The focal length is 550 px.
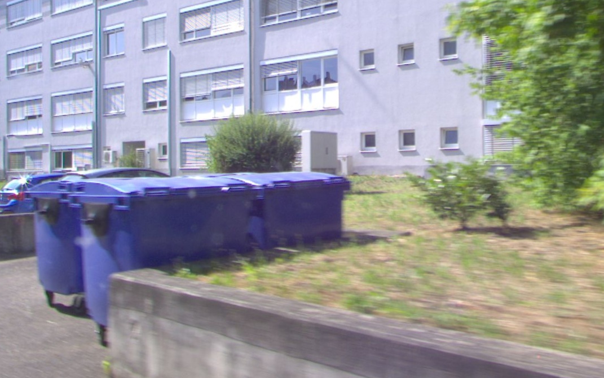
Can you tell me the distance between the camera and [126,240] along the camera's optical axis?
432cm

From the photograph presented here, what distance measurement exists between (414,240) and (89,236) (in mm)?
2781

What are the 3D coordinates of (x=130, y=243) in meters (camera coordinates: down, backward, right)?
(0.38, -4.29, -1.25)

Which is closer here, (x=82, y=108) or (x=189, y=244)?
(x=189, y=244)

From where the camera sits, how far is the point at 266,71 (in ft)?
80.1

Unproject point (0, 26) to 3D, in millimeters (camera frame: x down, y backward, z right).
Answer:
(-10950, -40599, -20785)

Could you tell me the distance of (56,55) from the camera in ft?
114

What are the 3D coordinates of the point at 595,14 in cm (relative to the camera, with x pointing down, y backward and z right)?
(-145, -449, 254)

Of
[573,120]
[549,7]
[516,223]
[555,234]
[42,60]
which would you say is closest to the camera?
[549,7]

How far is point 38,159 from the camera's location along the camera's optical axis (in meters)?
36.3

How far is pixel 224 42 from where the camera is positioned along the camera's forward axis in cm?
2583

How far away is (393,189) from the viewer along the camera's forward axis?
15.3 m

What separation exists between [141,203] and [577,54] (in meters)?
4.76

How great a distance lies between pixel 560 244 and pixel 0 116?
4124cm

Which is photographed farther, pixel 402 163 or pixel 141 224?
pixel 402 163

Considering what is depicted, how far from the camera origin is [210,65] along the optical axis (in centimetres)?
2645

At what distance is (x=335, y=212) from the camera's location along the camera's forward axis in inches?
226

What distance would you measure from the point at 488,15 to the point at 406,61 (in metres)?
15.9

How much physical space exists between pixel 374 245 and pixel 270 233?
964mm

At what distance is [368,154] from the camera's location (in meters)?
21.2

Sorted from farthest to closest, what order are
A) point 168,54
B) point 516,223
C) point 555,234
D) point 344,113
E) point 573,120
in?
1. point 168,54
2. point 344,113
3. point 516,223
4. point 573,120
5. point 555,234

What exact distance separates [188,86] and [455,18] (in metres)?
24.0
